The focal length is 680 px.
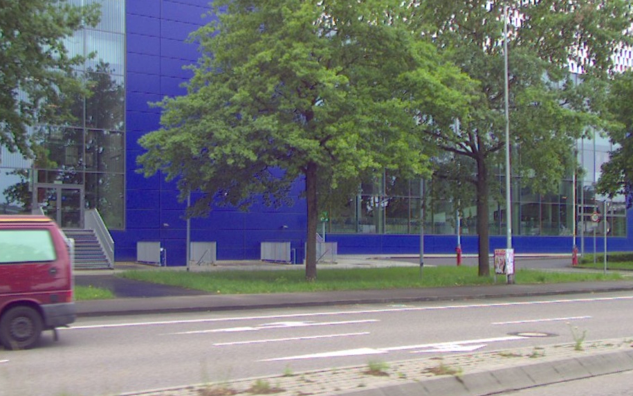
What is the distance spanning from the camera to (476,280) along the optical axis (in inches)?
956

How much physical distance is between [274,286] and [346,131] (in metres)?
5.51

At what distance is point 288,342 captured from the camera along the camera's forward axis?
9557mm

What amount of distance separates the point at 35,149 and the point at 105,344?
49.6ft

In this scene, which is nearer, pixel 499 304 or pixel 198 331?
pixel 198 331

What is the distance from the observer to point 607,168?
1778 inches

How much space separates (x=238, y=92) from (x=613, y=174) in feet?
100

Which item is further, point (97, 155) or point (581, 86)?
point (97, 155)

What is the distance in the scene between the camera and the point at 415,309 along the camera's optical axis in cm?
1492

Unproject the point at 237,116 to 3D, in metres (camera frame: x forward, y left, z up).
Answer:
(23.09, 2.72, 2.65)

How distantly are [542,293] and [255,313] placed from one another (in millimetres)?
10047

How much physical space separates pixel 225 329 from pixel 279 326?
3.29 ft

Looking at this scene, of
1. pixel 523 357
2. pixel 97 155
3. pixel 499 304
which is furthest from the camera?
pixel 97 155

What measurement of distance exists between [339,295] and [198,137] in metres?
7.89

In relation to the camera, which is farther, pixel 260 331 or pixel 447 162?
pixel 447 162

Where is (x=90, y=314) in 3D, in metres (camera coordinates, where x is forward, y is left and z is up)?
(10.03, 3.46, -1.71)

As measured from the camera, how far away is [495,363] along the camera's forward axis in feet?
23.2

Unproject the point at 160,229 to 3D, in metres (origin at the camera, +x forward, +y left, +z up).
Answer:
(37.40, 8.75, -1.70)

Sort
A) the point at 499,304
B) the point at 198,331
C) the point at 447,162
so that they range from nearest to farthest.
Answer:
the point at 198,331 < the point at 499,304 < the point at 447,162

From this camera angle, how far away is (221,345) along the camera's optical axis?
9.17 metres

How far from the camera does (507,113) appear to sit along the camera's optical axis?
90.3 ft

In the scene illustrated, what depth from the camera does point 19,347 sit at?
8986 mm

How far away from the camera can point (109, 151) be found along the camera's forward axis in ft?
150
